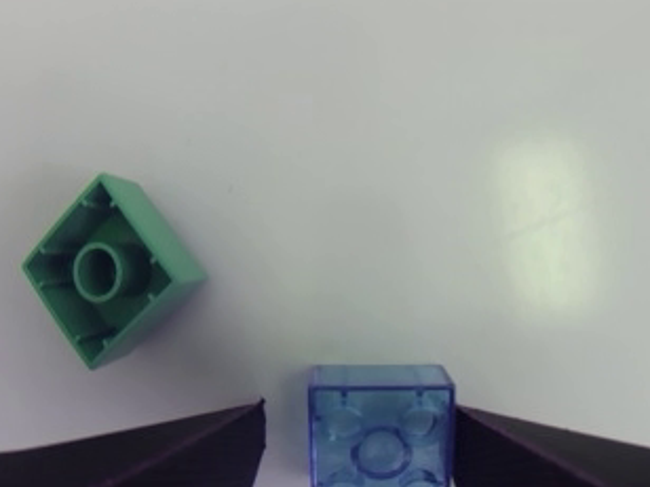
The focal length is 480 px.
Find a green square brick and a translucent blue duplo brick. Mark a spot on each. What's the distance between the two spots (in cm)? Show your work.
Green square brick: pixel (115, 273), depth ≈ 10.7 cm
Translucent blue duplo brick: pixel (383, 407), depth ≈ 10.0 cm
Gap in the image plane ≈ 7.1 cm
Depth gap = 10.7 − 10.0 = 0.7 cm
Straight-line distance = √(gap in the image plane² + depth gap²) = √(7.1² + 0.7²) = 7.1 cm
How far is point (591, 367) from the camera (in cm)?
11.8
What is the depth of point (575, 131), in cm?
11.3
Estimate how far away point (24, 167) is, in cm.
11.5
